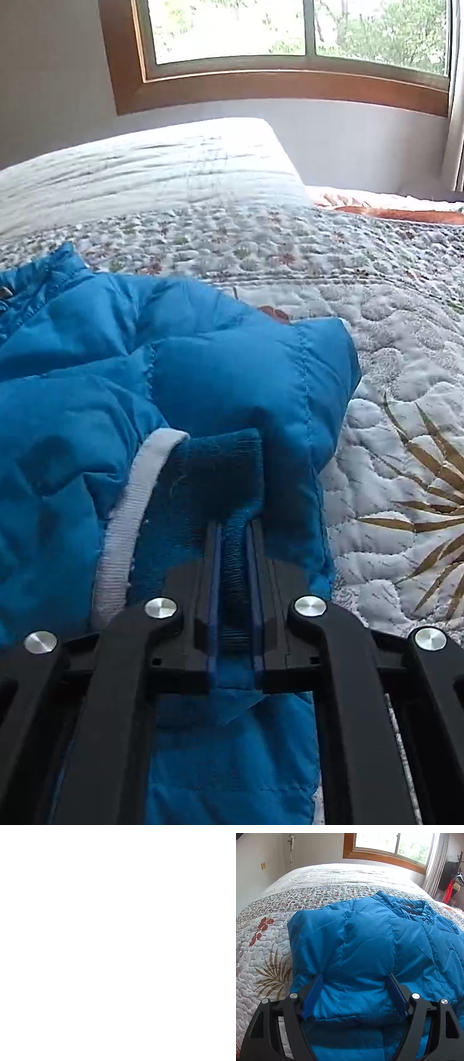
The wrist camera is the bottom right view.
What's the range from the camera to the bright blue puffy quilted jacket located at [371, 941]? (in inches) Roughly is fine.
5in.
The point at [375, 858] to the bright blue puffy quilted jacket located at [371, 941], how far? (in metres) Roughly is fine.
1.79m.
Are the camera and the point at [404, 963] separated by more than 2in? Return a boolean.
True
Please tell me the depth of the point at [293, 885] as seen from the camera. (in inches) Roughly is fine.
16in.
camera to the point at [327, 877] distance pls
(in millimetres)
439mm.
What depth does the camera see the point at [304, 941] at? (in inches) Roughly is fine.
4in.
